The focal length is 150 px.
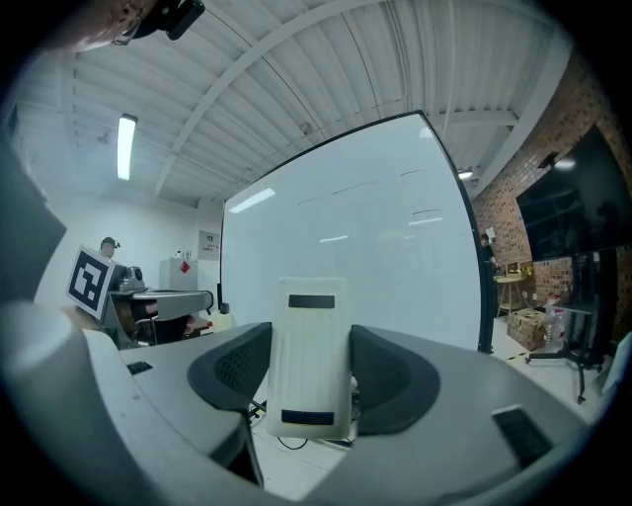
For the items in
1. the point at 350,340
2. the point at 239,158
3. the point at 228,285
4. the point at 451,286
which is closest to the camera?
the point at 350,340

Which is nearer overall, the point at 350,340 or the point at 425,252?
the point at 350,340

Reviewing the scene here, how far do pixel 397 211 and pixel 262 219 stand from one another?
57.0 cm

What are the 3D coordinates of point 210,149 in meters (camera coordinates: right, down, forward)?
(-1.337, -1.295, 1.439)

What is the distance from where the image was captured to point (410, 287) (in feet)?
1.190

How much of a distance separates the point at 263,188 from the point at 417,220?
2.276 ft

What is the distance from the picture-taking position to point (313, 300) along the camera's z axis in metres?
0.111

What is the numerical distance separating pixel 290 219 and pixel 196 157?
208.6cm

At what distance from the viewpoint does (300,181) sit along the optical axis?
0.591 m

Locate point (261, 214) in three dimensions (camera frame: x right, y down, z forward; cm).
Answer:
(-26.6, -17.8, 68.6)

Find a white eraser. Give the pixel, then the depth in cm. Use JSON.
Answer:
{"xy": [311, 356], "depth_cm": 9.7}

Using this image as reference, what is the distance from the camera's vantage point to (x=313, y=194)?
553 mm

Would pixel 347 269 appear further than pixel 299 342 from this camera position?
Yes

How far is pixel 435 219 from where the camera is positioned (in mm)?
344

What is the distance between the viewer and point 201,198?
7.858 ft

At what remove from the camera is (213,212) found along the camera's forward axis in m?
2.647

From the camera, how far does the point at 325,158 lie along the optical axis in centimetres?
54.8

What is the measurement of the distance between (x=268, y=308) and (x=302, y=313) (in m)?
0.564
